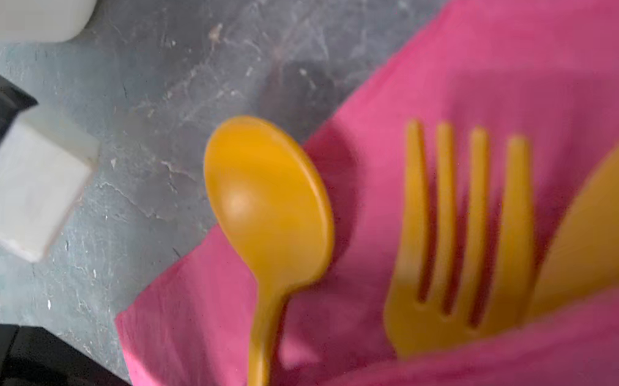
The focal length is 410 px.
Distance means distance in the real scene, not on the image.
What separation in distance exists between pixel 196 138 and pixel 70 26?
9.6cm

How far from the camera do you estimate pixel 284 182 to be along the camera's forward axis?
0.322 ft

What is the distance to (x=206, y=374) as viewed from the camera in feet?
0.47

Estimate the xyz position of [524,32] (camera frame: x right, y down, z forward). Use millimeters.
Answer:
(31, -23, 76)

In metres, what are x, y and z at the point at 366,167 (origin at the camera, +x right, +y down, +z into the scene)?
(0.011, -0.005, 0.097)

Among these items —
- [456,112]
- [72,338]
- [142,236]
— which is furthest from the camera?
[72,338]

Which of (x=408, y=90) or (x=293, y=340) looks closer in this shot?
(x=408, y=90)

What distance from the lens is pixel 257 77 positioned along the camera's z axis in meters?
0.12

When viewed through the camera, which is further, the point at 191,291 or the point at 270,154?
the point at 191,291

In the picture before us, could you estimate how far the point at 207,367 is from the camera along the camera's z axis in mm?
141

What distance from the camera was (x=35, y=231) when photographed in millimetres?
80

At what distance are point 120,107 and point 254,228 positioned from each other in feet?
0.35

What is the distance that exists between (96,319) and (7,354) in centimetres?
11.4

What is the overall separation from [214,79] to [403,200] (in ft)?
0.24

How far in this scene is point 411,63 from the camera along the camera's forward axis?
8.8cm

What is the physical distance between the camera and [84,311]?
0.23 m

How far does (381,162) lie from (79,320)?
8.84 inches

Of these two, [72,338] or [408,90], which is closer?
[408,90]

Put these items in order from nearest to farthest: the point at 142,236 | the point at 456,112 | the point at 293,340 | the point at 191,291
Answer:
the point at 456,112 < the point at 293,340 < the point at 191,291 < the point at 142,236

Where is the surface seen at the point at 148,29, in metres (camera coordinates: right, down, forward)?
(-0.063, -0.061, 0.153)

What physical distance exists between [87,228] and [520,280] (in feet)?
0.68

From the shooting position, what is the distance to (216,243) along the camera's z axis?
13.2 cm

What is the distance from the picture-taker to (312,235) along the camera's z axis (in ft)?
0.33
